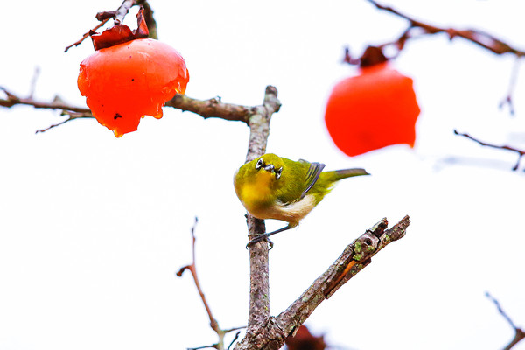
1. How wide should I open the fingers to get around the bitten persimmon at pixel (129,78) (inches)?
around 2.5 in
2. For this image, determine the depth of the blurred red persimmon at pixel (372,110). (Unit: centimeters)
around 49.8 cm
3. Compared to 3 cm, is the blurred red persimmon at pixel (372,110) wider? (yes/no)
yes
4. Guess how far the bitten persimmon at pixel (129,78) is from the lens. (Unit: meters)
around 0.531 m
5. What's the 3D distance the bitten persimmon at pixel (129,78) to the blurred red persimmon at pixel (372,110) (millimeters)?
around 151 mm
